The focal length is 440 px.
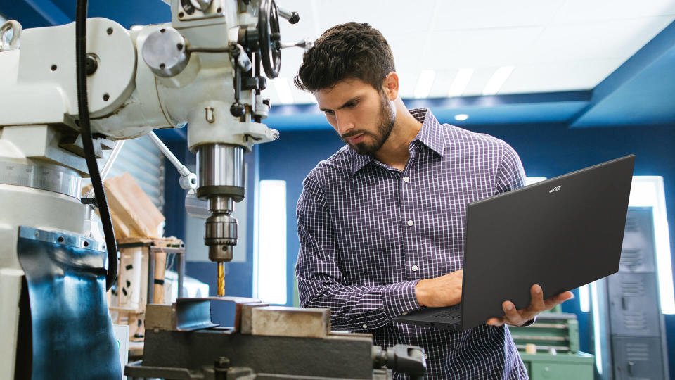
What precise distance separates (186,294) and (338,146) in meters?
2.59

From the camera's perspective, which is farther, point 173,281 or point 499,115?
point 499,115

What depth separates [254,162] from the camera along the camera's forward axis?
16.4 ft

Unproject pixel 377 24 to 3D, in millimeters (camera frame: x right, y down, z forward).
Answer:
(281, -1165, 3123)

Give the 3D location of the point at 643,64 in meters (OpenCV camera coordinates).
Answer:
(2.33, -0.96, 3.38)

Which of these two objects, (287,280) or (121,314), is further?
(287,280)

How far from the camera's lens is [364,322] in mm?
1097

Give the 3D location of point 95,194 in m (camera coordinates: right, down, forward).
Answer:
(-0.40, 0.01, 0.73)

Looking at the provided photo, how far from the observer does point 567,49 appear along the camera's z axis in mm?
3451

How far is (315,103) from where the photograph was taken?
455cm

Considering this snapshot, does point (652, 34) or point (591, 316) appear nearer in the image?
point (652, 34)

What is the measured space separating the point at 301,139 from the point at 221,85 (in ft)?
15.0

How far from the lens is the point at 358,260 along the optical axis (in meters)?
1.26

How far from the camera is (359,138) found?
4.22 feet

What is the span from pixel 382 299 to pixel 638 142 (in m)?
4.89

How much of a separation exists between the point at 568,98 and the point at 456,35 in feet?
5.68

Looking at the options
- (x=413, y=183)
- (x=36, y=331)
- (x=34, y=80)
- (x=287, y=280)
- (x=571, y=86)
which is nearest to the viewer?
(x=36, y=331)

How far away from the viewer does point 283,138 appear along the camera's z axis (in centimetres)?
523

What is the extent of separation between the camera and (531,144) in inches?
194

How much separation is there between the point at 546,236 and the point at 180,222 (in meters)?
4.69

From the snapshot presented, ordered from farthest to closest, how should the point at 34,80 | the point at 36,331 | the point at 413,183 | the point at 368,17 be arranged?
the point at 368,17
the point at 413,183
the point at 34,80
the point at 36,331

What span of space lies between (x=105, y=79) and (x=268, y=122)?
410 centimetres

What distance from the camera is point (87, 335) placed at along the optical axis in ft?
2.31
